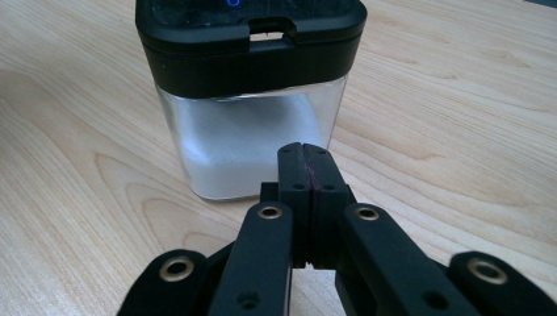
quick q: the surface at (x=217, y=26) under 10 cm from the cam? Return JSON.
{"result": true}
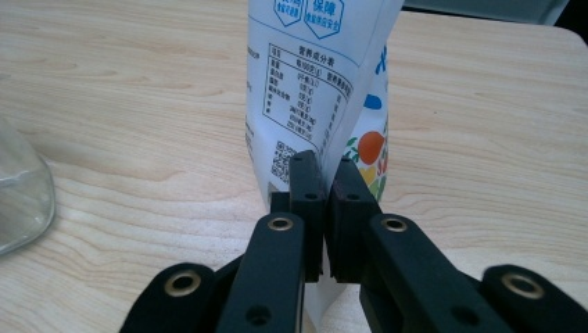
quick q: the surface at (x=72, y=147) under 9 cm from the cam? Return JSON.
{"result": false}
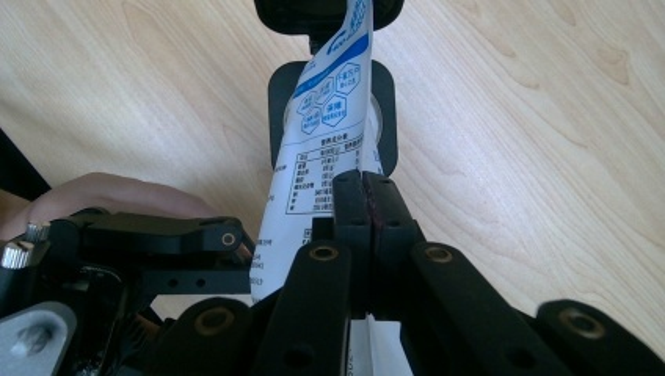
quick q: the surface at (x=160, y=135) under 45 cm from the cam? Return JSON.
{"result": true}
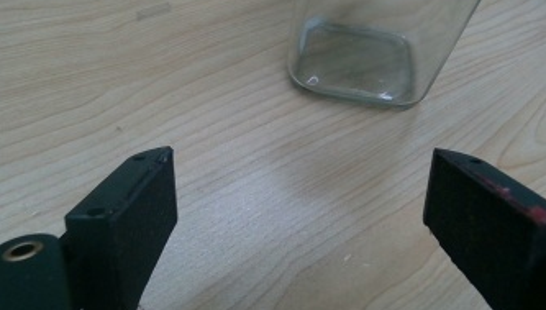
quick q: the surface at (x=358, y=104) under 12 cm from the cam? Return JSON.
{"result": false}
